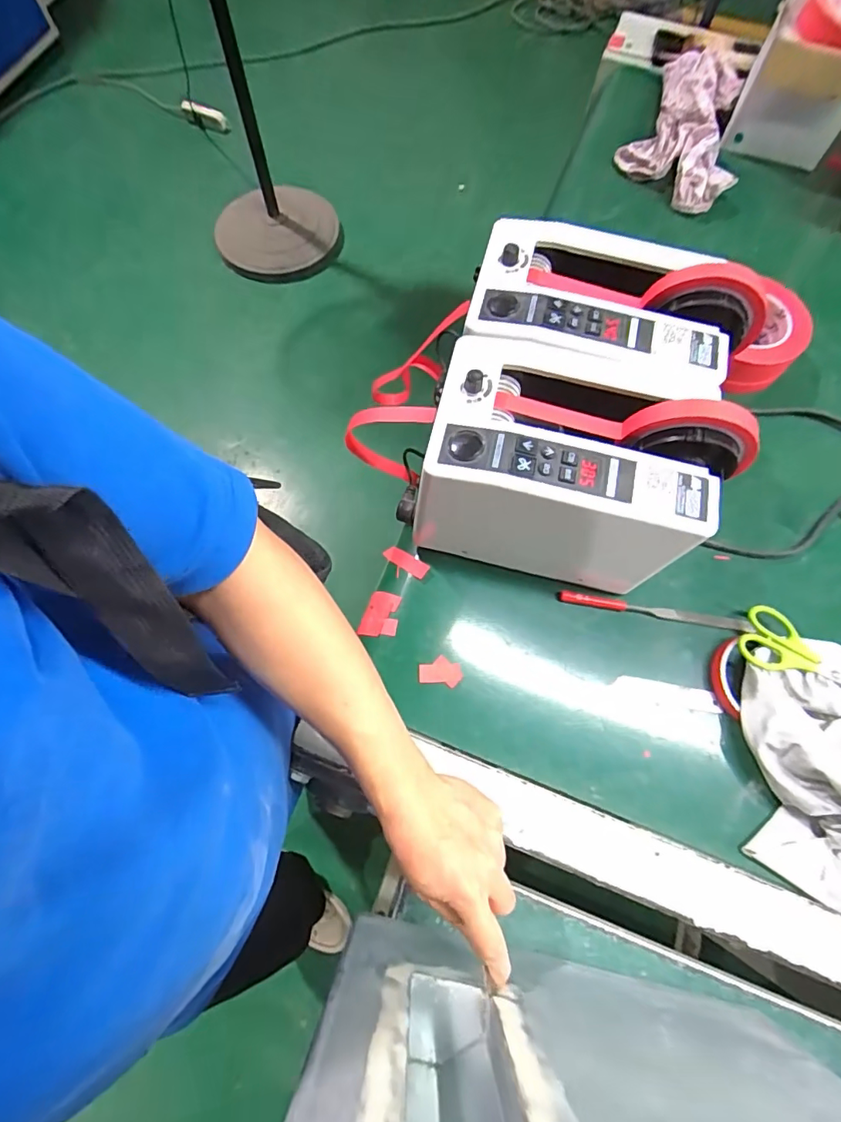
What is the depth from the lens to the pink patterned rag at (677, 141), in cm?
67.4
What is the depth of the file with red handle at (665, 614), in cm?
46.5
